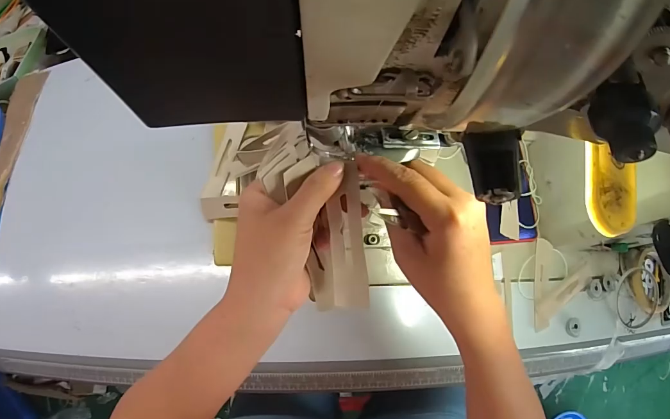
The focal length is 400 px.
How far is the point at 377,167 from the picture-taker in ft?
0.83

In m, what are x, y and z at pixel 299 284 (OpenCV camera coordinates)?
(-0.023, 0.049, 0.255)

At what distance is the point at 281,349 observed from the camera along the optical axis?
388 mm

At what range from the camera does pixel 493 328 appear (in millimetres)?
250

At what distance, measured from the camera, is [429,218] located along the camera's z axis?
0.765ft

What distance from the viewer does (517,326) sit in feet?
1.36

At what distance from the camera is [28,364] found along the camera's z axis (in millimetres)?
375

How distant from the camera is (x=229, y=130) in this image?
460mm

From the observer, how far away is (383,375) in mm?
403

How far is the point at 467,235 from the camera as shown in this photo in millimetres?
227
